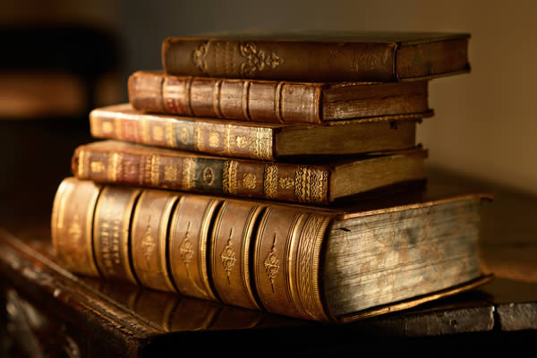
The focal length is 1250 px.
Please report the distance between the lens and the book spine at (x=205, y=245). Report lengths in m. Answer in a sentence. The book spine at (x=205, y=245) appears at a camera distance of 0.926 m.
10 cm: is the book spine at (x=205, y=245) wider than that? no
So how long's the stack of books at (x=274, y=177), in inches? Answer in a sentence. The span of the stack of books at (x=274, y=177) along its longest direction is 12.4 in.
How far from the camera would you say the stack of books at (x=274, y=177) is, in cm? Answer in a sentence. In this image, the depth of the stack of books at (x=274, y=177) is roughly 89.9 cm.
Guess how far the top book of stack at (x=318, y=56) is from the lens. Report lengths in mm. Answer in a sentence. The camera is separated from the top book of stack at (x=318, y=56) by 903 mm.
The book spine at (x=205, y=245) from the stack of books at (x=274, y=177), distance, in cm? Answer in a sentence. The distance from the book spine at (x=205, y=245) to the stack of books at (x=274, y=177) is 7.6 cm.
